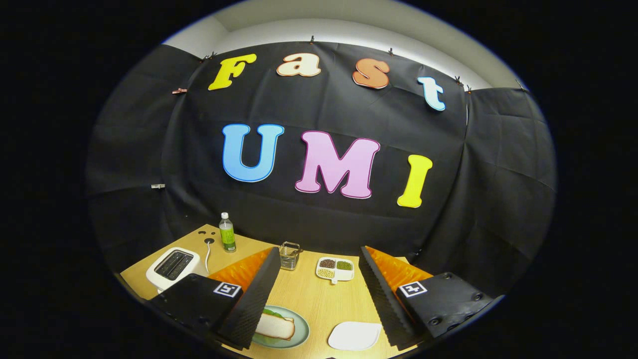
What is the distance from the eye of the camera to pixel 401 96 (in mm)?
651

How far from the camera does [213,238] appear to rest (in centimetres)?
64.9

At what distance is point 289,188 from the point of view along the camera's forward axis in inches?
28.65

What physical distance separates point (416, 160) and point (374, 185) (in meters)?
0.271

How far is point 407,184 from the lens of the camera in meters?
0.728

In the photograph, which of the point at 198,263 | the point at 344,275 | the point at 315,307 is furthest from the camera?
the point at 344,275

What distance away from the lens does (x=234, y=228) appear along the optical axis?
772 mm

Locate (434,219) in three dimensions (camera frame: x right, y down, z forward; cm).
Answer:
(63.8, 21.9, 77.1)

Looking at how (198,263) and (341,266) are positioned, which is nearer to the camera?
(198,263)

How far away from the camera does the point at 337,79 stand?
2.072 ft

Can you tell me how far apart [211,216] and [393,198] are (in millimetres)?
995

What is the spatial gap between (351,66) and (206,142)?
0.895 metres

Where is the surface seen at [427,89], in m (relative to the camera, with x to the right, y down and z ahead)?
(0.596, -0.638, 0.638)

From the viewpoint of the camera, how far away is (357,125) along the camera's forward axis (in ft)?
2.224

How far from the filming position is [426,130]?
681mm

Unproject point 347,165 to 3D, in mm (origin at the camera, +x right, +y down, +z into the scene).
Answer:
(100, -102, 705)

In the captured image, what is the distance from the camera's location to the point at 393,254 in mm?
804

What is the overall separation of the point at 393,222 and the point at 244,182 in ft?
2.519

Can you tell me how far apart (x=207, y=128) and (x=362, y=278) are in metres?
1.115

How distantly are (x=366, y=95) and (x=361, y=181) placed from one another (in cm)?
47.9

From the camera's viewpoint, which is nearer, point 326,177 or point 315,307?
point 315,307

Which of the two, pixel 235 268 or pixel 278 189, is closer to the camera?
pixel 235 268

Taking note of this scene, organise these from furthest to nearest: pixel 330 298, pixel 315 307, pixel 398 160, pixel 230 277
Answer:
pixel 398 160 → pixel 330 298 → pixel 315 307 → pixel 230 277
